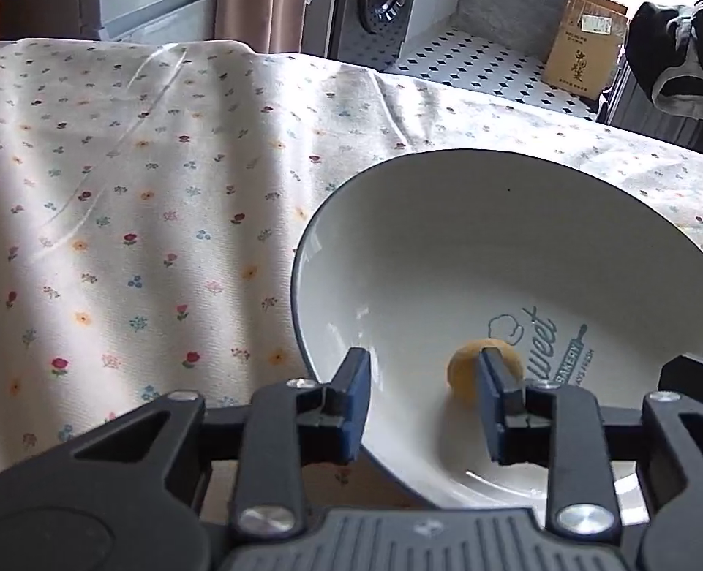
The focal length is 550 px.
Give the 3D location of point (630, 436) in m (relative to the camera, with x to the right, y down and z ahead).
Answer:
(0.050, 0.029, 0.089)

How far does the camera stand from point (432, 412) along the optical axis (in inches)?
7.87

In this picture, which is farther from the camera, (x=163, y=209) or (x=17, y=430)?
(x=163, y=209)

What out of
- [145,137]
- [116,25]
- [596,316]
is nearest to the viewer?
[596,316]

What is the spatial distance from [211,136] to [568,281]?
222mm

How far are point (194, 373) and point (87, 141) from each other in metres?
0.183

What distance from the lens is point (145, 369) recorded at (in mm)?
203

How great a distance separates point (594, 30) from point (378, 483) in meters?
2.343

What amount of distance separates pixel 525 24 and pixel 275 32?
1.706 m

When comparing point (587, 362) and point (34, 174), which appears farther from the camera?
point (34, 174)

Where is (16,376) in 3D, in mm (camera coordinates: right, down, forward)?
(-132, 38, 182)

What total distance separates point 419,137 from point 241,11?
0.905m

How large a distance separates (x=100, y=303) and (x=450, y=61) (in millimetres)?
2272

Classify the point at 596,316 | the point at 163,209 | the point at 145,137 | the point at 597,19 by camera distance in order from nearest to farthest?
1. the point at 596,316
2. the point at 163,209
3. the point at 145,137
4. the point at 597,19

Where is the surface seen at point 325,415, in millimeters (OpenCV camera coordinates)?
(-5, 25, 104)

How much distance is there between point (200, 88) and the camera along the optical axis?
0.355m

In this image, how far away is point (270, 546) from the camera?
0.193 feet

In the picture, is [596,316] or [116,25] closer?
[596,316]

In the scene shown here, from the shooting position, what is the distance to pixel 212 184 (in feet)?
0.933

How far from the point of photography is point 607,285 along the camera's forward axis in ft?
0.824

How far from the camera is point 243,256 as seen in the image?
24.8 cm

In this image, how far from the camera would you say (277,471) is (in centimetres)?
7.5

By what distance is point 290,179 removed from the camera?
0.280m
